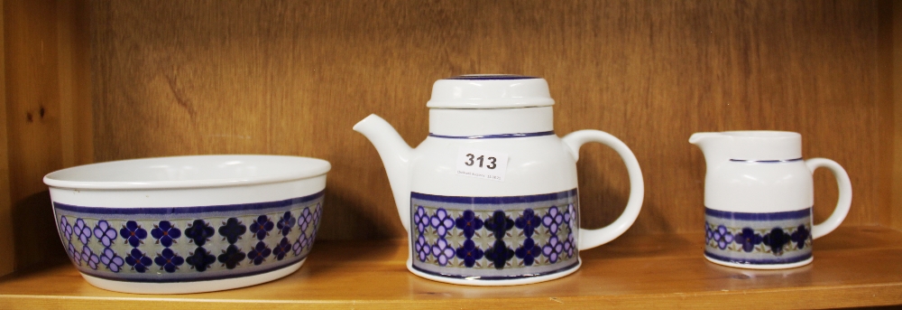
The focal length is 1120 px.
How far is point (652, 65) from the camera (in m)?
1.104
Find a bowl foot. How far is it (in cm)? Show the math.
Location: (193, 284)
Endpoints: (88, 282), (299, 267)
Size in pixels = √((299 - 88)² + (282 - 267)²) = 212 px
Physical size ≈ 17.1 cm
Distance from the camera = focal length · physical size / size in pixels = 1120 · 17.1 / 212 = 90.3 cm
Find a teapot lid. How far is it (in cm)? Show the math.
Location: (490, 92)
Endpoints: (432, 93), (547, 91)
Size in pixels = √((547 - 432)² + (93 - 91)²) = 115 px
Physical size ≈ 9.6 cm
Distance from the camera = focal length · physical size / size in pixels = 1120 · 9.6 / 115 = 93.5 cm
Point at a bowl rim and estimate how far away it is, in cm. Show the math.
Location: (189, 184)
Endpoints: (43, 179), (330, 168)
Size in pixels = √((330 - 43)² + (179 - 168)²) = 287 px
Physical size ≈ 23.0 cm
Distance from the camera = focal length · physical size / size in pixels = 1120 · 23.0 / 287 = 89.8 cm
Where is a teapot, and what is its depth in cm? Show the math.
Location: (494, 183)
Endpoints: (356, 124), (619, 235)
Size in pixels = √((619 - 356)² + (235 - 124)²) = 285 px
Physical size ≈ 23.6 cm
Distance from the camera = focal length · physical size / size in pixels = 1120 · 23.6 / 285 = 92.7 cm
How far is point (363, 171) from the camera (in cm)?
111.3
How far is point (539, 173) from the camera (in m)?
0.917
